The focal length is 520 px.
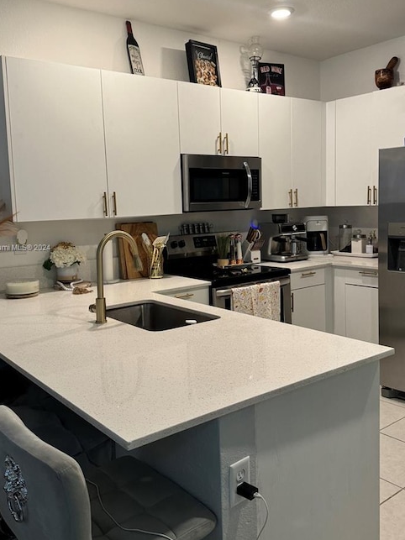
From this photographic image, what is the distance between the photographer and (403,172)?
11.2 ft

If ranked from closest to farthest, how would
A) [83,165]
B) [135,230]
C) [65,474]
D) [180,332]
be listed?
1. [65,474]
2. [180,332]
3. [83,165]
4. [135,230]

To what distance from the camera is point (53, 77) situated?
9.83ft

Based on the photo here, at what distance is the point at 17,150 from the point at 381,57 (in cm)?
314

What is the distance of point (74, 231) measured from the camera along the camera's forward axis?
3.57 meters

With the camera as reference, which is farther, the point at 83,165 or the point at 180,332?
the point at 83,165

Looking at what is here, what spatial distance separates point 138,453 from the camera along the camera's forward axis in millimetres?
1866

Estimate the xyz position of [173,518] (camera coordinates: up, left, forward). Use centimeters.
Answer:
(-68, 8, 146)

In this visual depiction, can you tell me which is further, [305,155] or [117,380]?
[305,155]

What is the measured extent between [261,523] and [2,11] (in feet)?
10.2

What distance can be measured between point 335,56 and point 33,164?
10.3 ft

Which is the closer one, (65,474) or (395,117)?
(65,474)

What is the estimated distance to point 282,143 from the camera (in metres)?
4.21

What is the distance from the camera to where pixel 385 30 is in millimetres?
3993

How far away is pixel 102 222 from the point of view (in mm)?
3689

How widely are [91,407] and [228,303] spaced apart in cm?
213

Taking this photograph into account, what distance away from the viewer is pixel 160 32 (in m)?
3.75

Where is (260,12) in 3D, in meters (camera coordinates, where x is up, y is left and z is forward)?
(1.76, -0.40, 3.47)

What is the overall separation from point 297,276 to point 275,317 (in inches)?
16.8

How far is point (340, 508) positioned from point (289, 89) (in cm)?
378

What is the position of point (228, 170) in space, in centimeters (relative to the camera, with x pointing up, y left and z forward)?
(74, -19, 383)

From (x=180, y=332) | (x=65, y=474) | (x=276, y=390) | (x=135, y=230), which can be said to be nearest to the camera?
(x=65, y=474)

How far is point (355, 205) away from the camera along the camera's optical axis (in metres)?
4.44
